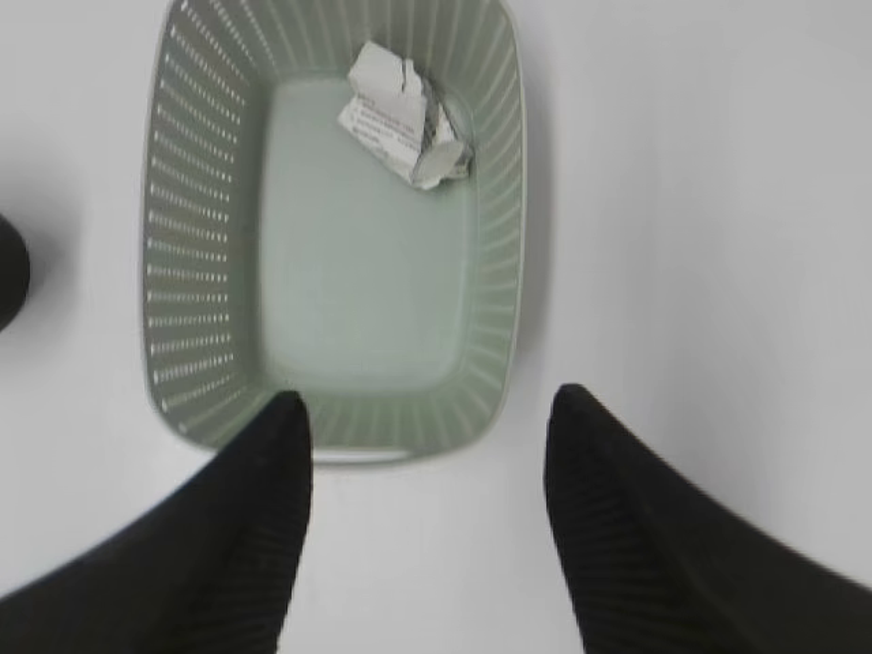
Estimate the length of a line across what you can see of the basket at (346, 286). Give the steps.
Physical size ≈ 16.4 cm
Edge pixels: (143, 231), (523, 231)
Size in pixels = 523 − 143 = 380 px
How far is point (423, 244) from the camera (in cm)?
36.2
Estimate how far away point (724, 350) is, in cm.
36.6
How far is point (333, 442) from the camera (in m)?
0.29
